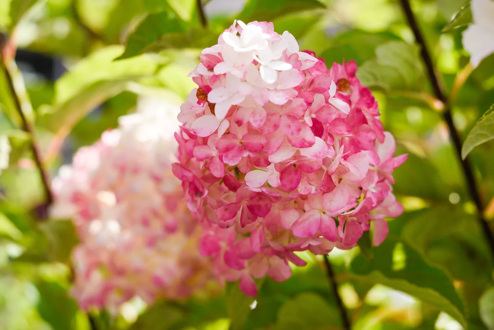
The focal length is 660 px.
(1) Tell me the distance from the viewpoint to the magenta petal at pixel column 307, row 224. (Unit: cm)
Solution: 34.6
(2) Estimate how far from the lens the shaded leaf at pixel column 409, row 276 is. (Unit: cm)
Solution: 43.5
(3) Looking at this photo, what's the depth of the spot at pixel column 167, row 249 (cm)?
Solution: 53.9
